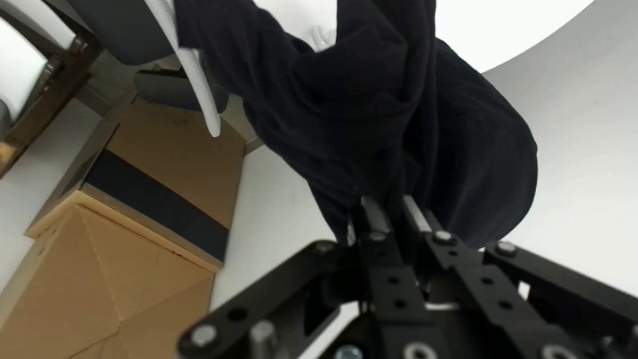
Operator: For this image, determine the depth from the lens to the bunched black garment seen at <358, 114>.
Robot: 6.0 inches.
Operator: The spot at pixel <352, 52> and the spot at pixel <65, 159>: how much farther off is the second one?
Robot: Looks like 43.8 inches.
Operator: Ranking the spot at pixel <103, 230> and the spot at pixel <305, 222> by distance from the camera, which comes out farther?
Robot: My answer is the spot at pixel <305, 222>.
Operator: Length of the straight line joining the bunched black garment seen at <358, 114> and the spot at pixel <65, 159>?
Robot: Close to 56.1 inches.
